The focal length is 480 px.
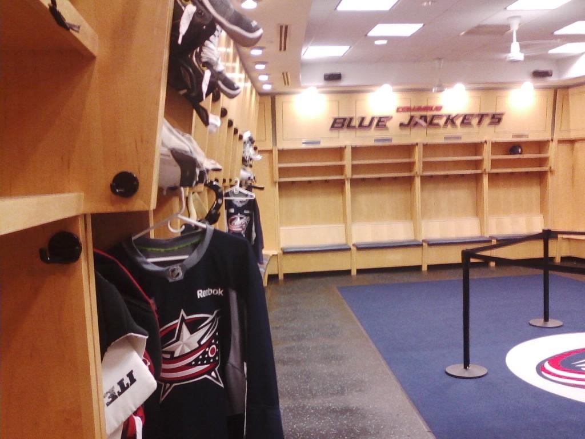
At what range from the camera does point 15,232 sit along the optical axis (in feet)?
2.37

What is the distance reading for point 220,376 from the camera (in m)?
1.38

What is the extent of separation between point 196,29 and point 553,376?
11.5 feet

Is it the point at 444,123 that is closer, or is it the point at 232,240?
the point at 232,240

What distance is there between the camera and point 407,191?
8008 millimetres

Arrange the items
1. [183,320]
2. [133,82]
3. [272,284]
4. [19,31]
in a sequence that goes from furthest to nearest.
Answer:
[272,284] → [183,320] → [133,82] → [19,31]

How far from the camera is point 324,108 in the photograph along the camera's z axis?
7535 mm

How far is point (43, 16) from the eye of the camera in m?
0.60

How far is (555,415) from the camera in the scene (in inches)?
115

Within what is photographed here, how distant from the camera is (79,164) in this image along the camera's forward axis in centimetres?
78

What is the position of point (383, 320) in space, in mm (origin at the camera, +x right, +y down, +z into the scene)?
(956, 1063, 5008)

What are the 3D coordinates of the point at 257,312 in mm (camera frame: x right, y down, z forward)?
(-100, 265, 1354)

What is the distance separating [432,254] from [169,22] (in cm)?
725

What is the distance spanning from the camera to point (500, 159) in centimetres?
806

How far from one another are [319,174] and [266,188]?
0.93 metres

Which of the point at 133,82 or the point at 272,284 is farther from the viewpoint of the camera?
the point at 272,284

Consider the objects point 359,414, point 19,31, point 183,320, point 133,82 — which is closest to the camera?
point 19,31

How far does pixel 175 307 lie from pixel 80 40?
769 millimetres

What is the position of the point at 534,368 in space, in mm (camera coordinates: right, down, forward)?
(1849, 1142, 3650)

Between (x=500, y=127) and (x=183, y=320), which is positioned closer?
(x=183, y=320)

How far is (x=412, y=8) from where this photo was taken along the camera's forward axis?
4648 mm

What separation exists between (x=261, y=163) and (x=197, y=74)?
6117 mm

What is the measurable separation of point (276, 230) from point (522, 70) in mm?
4527
